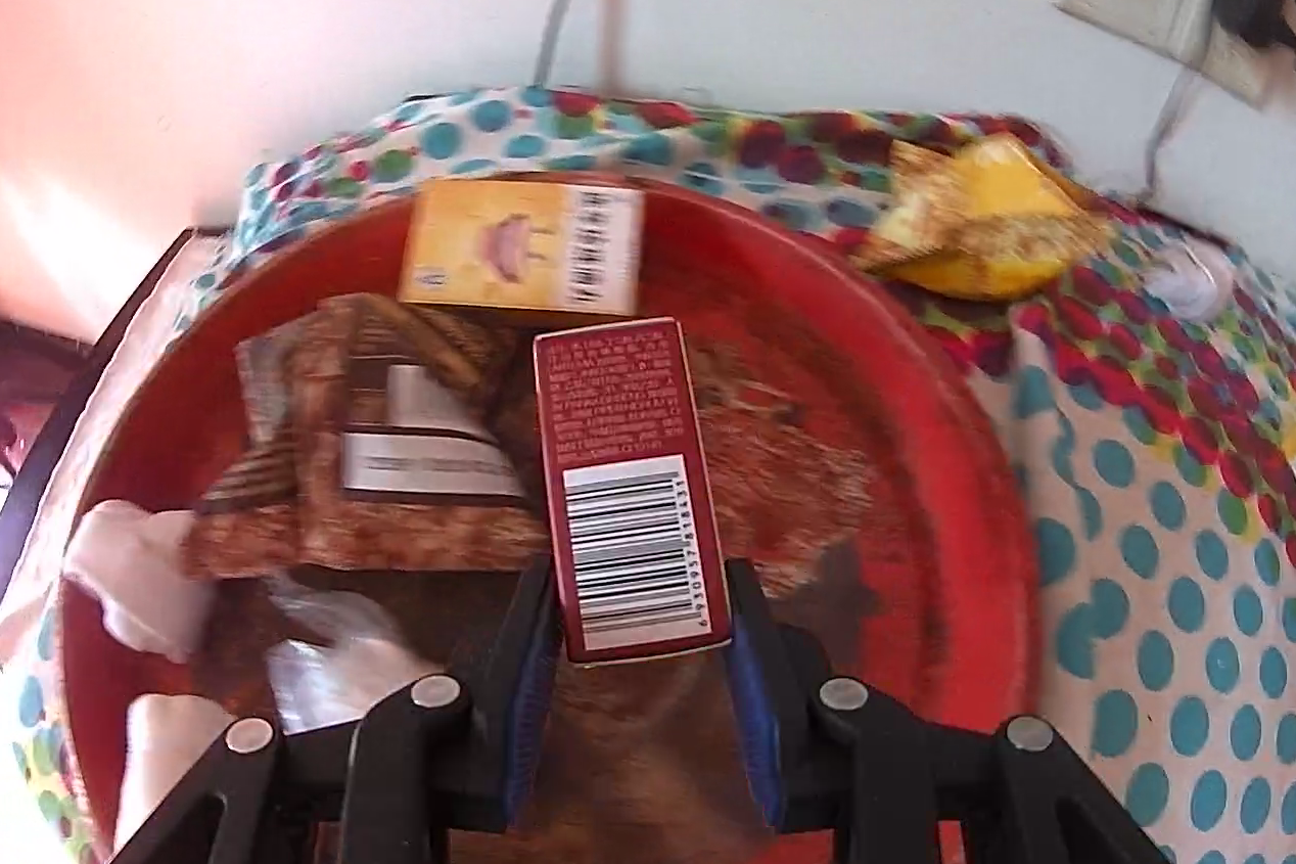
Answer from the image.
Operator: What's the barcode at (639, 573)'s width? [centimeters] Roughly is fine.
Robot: about 2 cm
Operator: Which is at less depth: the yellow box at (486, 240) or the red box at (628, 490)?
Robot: the red box
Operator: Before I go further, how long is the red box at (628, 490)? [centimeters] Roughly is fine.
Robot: about 6 cm
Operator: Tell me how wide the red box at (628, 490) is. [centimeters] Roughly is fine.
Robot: about 3 cm
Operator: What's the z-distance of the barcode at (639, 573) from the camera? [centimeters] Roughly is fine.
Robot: about 10 cm
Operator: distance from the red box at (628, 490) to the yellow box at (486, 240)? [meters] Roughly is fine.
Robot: about 0.15 m
